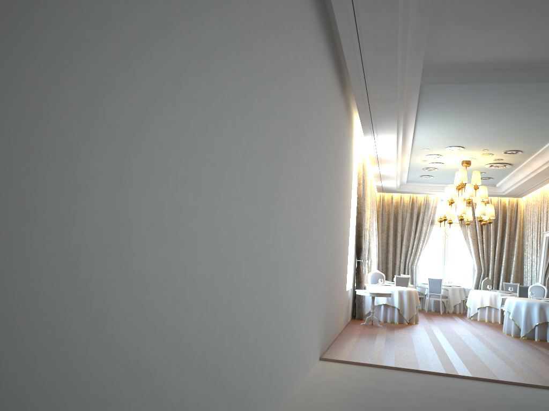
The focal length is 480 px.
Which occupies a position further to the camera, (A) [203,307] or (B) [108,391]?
(A) [203,307]

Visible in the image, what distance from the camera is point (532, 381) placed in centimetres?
626

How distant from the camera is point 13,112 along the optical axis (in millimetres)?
1236

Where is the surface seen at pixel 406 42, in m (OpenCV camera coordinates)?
(1.62, -2.01, 5.83)

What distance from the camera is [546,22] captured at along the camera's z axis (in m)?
5.98

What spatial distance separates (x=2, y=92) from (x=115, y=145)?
51cm

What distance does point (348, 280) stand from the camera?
11517 mm

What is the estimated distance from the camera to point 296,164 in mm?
4641

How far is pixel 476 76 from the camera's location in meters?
7.50

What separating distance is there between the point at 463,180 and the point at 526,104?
13.8ft

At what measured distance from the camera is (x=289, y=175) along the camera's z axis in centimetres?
439

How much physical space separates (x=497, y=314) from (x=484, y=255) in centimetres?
374

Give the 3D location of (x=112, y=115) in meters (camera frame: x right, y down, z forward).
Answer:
(-0.57, -0.31, 1.66)

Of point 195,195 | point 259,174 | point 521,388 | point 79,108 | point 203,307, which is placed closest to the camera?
point 79,108

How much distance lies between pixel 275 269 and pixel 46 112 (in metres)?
2.89

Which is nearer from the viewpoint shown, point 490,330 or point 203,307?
point 203,307

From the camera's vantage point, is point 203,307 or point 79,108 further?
point 203,307

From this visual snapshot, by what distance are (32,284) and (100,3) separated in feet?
3.04

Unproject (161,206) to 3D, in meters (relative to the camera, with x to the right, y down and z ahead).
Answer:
(-0.48, 0.01, 2.03)

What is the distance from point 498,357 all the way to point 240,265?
21.3 ft

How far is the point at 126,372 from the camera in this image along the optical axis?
1.82 metres

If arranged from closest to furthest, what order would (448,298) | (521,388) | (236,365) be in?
(236,365) < (521,388) < (448,298)

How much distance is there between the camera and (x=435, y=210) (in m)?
17.4
